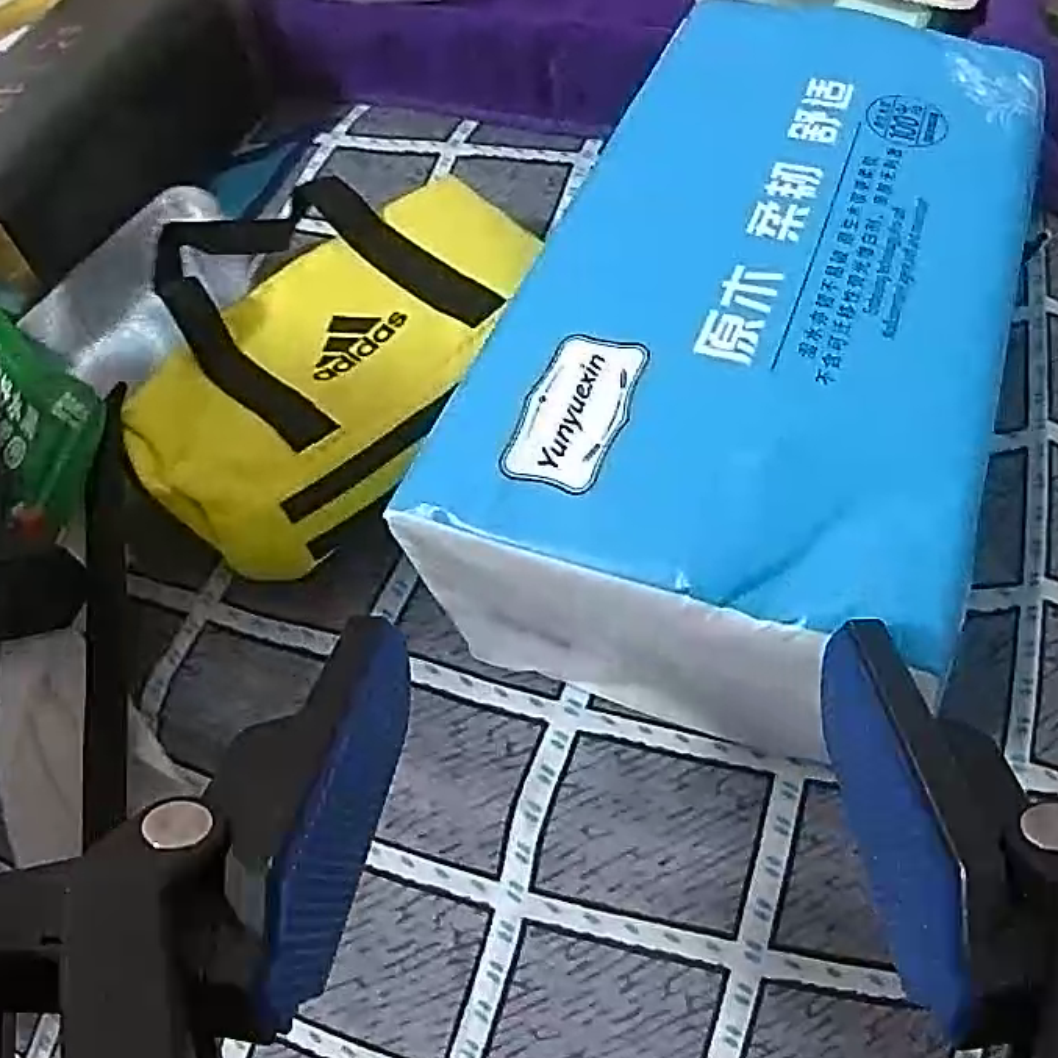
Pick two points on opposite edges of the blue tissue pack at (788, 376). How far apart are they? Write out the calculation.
Real span ≈ 8.3 cm
Edge pixels: (508, 308), (992, 426)
Apparent span = √((992 - 508)² + (426 - 308)²) = 498 px
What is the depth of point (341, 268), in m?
0.231
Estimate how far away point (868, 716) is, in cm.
10.0
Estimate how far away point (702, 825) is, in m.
0.158
